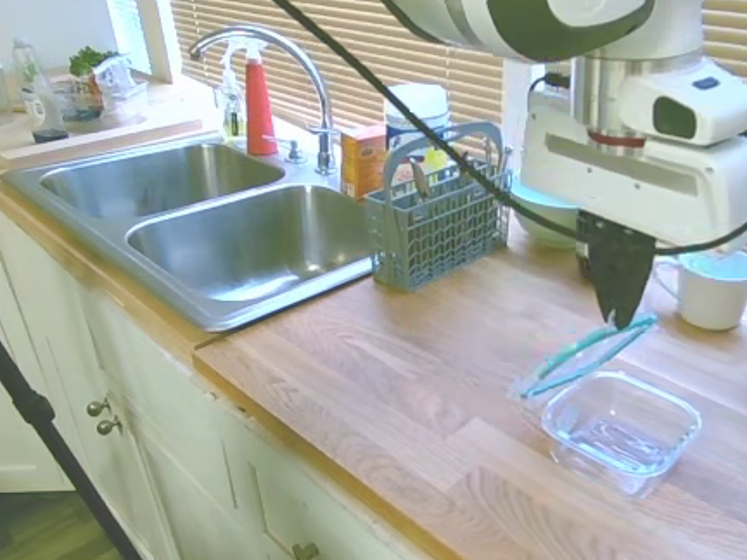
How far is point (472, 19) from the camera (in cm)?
37.9
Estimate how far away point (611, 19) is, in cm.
36.9
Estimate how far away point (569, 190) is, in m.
0.53
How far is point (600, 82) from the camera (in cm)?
43.6
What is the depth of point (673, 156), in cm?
44.1
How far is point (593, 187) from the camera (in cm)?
51.1
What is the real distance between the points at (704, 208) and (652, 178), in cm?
4.4
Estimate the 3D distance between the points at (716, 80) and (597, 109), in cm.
7.5
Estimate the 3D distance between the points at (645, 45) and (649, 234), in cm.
13.9
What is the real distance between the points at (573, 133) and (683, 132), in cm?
11.4
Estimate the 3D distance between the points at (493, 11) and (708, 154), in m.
0.16
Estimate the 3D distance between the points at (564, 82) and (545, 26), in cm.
15.9
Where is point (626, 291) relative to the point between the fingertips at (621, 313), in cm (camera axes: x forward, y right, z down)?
-3.0, -0.3, -1.8
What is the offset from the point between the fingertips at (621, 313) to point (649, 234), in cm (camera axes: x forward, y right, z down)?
-6.5, 0.5, -6.0
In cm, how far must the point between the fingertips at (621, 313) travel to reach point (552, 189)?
11.9
